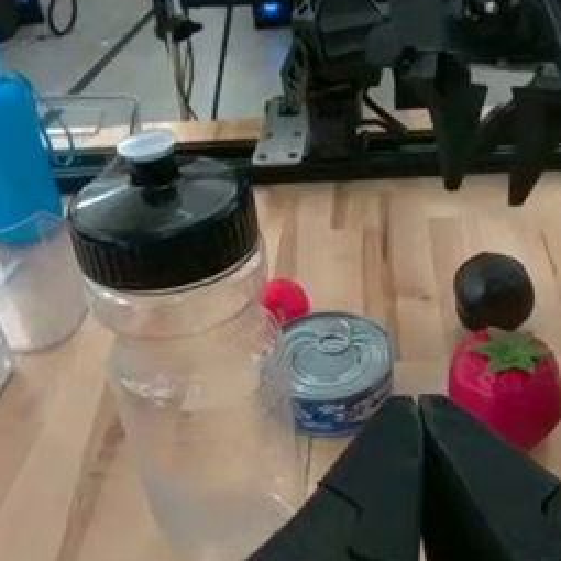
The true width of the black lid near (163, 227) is 0.06 meters.
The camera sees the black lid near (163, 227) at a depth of 0.24 meters.
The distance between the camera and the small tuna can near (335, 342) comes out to 0.46 meters.
